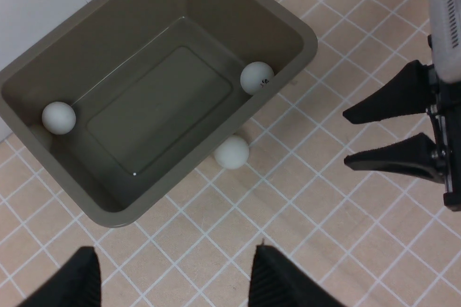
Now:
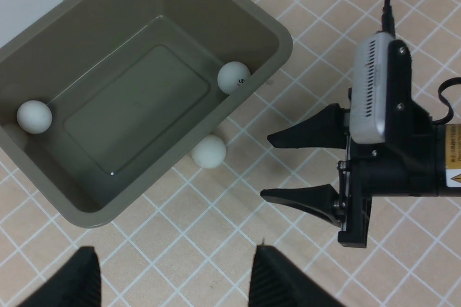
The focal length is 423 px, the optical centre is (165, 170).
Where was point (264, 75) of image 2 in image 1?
[289, 74]
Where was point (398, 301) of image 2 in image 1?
[427, 306]
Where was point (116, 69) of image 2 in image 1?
[139, 70]
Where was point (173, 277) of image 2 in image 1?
[196, 277]
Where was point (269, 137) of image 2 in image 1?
moved
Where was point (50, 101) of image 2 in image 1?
[74, 102]
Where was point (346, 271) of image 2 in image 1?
[372, 274]
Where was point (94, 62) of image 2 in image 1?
[117, 63]
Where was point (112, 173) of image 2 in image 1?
[135, 173]
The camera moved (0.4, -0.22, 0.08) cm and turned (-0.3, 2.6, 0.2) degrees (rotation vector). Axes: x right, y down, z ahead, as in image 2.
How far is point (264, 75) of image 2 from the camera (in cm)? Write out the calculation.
Match in image 1: (289, 74)
Lens distortion: small
Corrected for the turn = (289, 74) rotated by (0.3, -2.6, -0.2) degrees = (268, 72)
Parallax in x = 268 − 264 = 4 px, too small to triangulate
Depth ≈ 43.6 cm
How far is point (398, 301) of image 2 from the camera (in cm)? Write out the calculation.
Match in image 1: (427, 306)
Lens distortion: small
Corrected for the turn = (427, 306) rotated by (0.3, -2.6, -0.2) degrees = (401, 299)
Parallax in x = 401 − 398 = 3 px, too small to triangulate
Depth ≈ 43.5 cm
